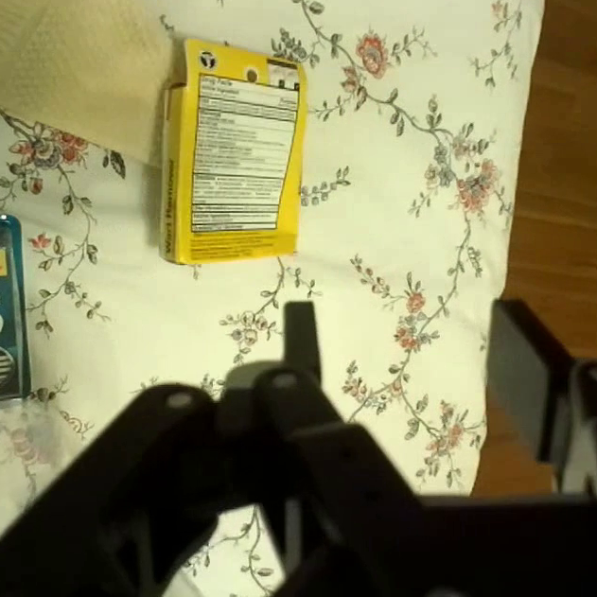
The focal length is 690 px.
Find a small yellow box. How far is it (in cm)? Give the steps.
Location: (237, 106)
Edges: (225, 260), (240, 49)
Size in the image = √((240 - 225)² + (260 - 49)²) = 212 px
Real size ≈ 11.8 cm
Distance = focal length · real size / size in the image = 690 · 11.8 / 212 = 38.4 cm
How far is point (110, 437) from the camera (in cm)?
10.9
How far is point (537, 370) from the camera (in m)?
0.142
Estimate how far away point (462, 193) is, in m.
0.493
